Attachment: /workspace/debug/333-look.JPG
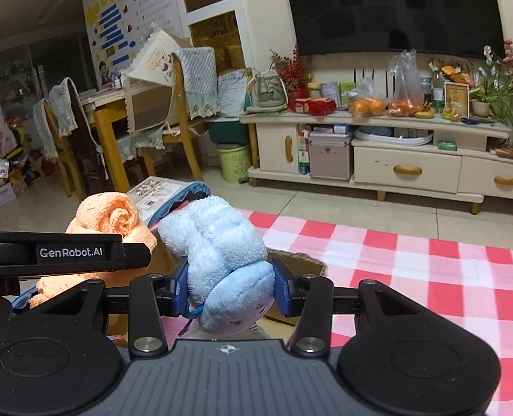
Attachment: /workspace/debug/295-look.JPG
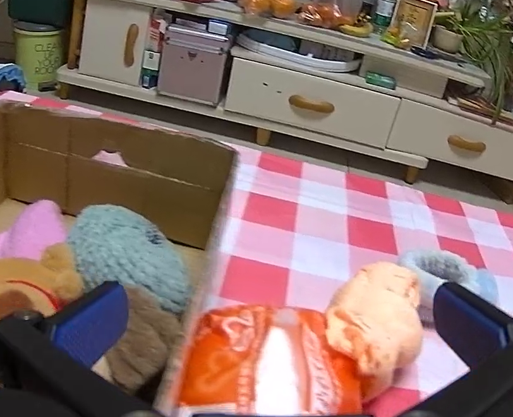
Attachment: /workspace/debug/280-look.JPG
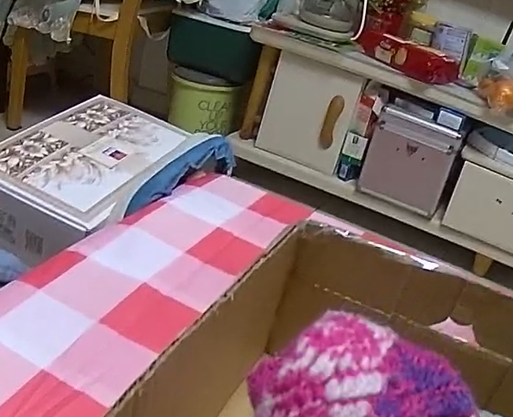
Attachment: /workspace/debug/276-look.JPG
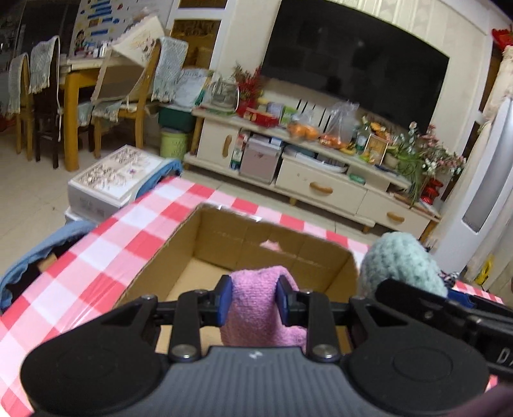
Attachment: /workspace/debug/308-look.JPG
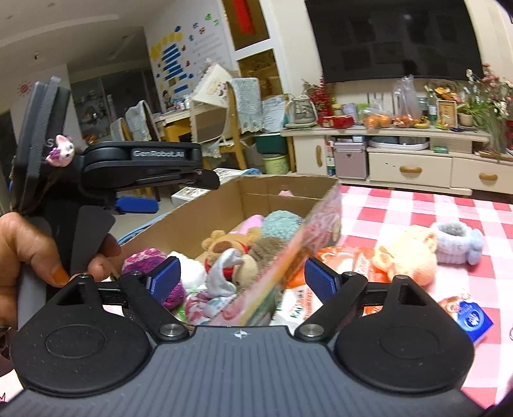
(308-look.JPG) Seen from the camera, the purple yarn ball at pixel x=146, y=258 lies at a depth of 0.28 m.
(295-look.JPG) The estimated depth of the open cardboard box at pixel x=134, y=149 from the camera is 0.36 m.
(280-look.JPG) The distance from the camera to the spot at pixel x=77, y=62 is 2.04 m.
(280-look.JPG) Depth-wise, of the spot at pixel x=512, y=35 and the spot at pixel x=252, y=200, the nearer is the spot at pixel x=252, y=200.
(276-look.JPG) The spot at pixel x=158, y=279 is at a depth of 0.23 m.
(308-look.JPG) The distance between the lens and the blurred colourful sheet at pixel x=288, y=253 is 0.22 m.
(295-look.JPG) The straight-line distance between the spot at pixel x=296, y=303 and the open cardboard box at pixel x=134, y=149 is 0.18 m.
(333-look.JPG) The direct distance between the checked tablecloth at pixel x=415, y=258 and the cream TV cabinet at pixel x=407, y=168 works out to 0.91 m.
